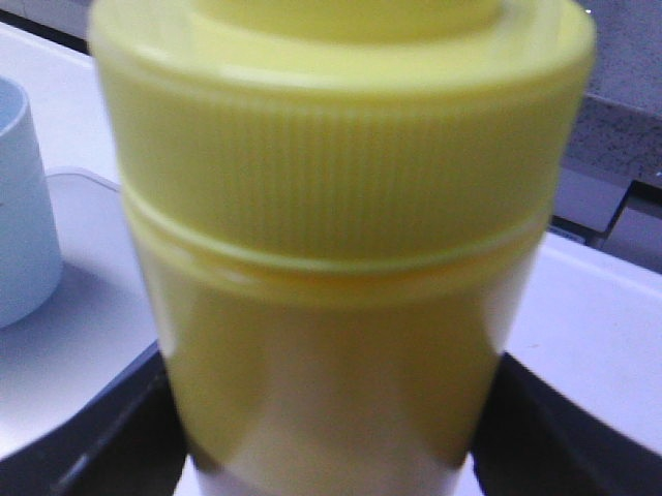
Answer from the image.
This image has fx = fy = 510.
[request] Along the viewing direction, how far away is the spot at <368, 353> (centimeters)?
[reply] 6.2
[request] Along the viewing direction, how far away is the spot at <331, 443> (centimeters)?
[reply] 7.2
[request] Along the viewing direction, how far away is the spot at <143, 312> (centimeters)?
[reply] 22.5
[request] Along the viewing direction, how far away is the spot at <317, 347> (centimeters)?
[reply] 6.2
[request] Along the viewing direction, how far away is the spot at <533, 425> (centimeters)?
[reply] 8.1
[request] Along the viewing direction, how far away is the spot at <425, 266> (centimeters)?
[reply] 6.0
